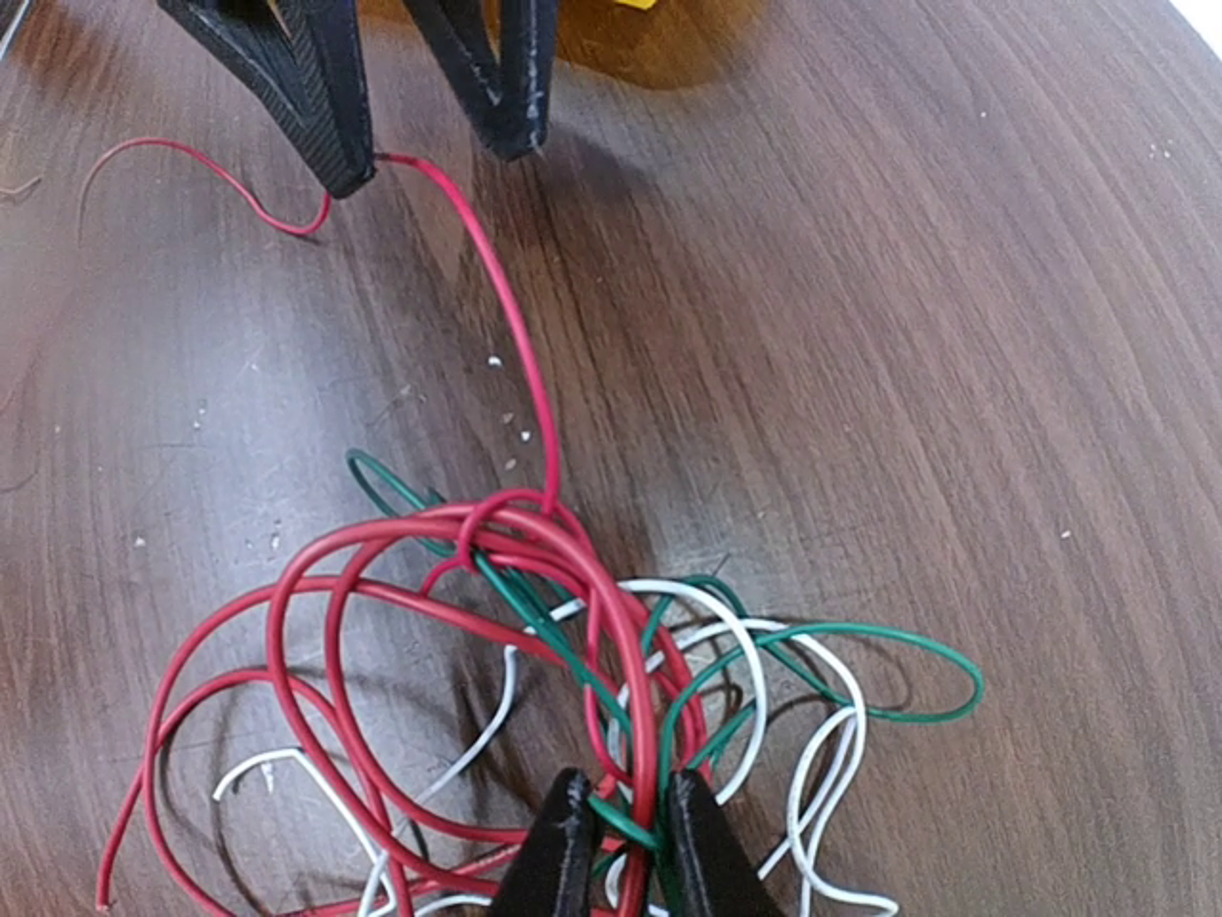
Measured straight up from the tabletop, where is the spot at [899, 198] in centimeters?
0.0

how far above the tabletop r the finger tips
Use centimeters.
4.9

